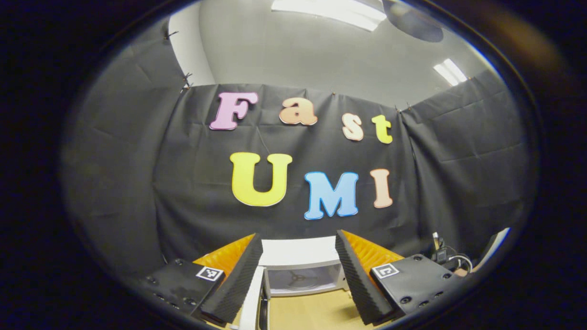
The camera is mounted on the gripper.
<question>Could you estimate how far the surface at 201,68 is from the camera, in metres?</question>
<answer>Somewhere near 1.627 metres.</answer>
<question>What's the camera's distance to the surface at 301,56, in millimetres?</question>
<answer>About 1817 millimetres from the camera.</answer>
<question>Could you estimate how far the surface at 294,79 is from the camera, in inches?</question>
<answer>Around 91.2 inches.</answer>
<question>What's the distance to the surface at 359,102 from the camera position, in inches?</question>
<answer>About 46.5 inches from the camera.</answer>
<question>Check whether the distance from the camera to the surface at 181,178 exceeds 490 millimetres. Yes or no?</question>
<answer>yes</answer>
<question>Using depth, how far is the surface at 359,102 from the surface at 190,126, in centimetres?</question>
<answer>I get 137.4 centimetres.</answer>
